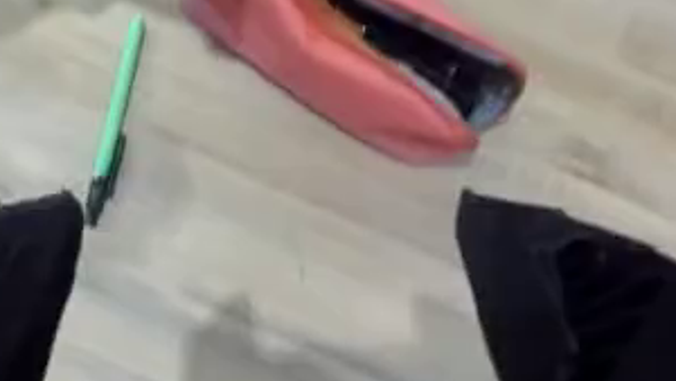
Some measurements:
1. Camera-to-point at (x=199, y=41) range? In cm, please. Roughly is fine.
56
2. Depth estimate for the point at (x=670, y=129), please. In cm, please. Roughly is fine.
60
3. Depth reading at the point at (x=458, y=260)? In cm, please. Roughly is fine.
56
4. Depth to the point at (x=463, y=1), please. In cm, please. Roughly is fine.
59
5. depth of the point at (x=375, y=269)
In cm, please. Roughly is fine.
55
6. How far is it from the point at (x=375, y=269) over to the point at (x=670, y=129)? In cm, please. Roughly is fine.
23
